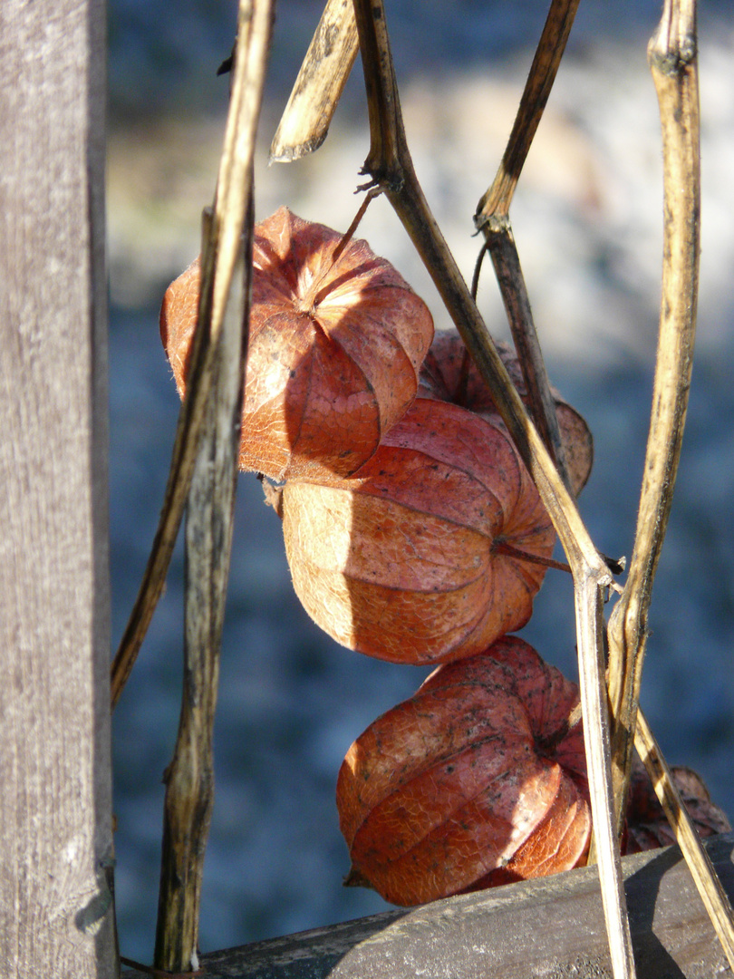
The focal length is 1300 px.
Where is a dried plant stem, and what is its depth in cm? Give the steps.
Pixel: (526, 338)
Opposite edges: (492, 217), (569, 487)
Apparent size = sqrt((569 - 492)**2 + (487 - 217)**2) = 281 px
Physical size ~ 5.5 cm
Distance = focal length * physical size / apparent size = 1300 * 5.5 / 281 = 25.4 cm
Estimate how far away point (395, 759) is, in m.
0.259
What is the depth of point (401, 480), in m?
0.256
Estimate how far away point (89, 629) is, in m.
0.179
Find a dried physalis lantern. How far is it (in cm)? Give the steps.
Pixel: (315, 349)
Opposite edges: (285, 208), (339, 474)
Apparent size = sqrt((339 - 285)**2 + (474 - 208)**2) = 271 px
Physical size ~ 4.8 cm
Distance = focal length * physical size / apparent size = 1300 * 4.8 / 271 = 23.0 cm
